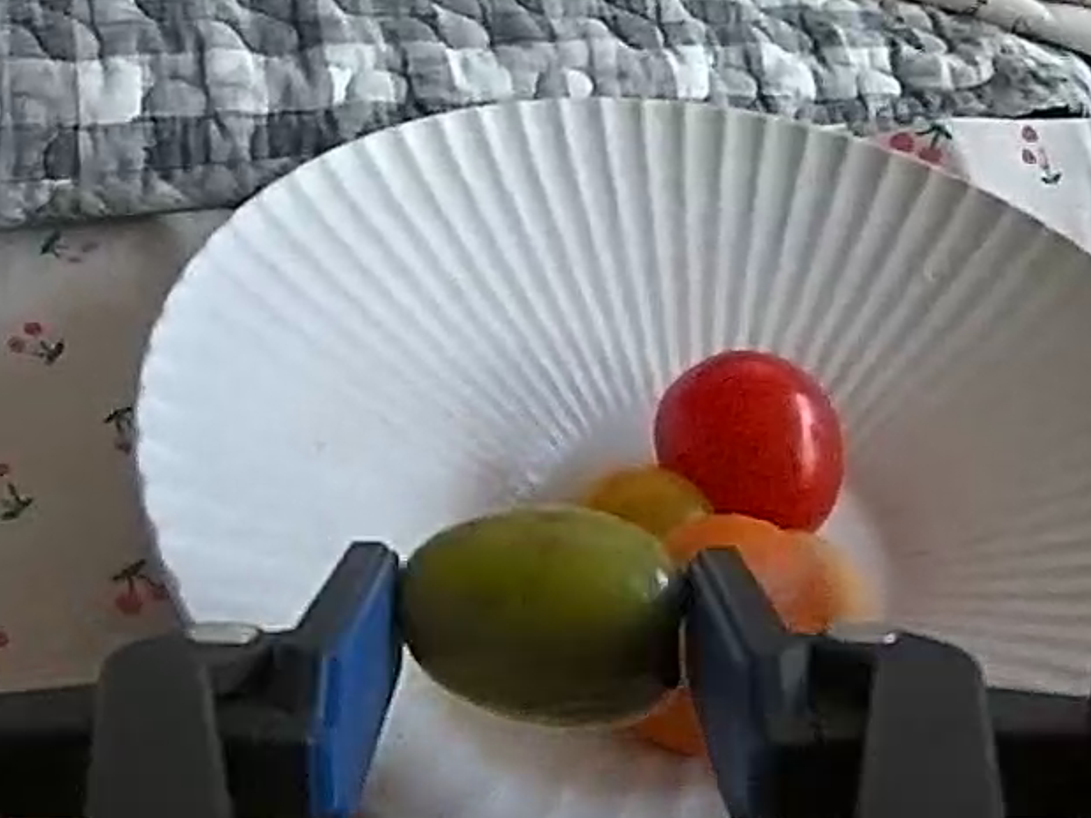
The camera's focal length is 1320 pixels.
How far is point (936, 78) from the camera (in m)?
0.377
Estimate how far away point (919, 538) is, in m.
0.254
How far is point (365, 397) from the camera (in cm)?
24.3
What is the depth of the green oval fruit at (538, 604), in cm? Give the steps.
True span ≈ 2.4 cm
Edges: (538, 506), (538, 721)
Span in the image = 721 - 506 = 215 px
Depth = focal length · true span / span in the image = 1320 · 2.4 / 215 = 14.7 cm
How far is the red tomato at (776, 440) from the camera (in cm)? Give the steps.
True span ≈ 3.6 cm
Edges: (656, 409), (842, 457)
Span in the image = √((842 - 656)² + (457 - 409)²) = 192 px
Depth = focal length · true span / span in the image = 1320 · 3.6 / 192 = 24.8 cm
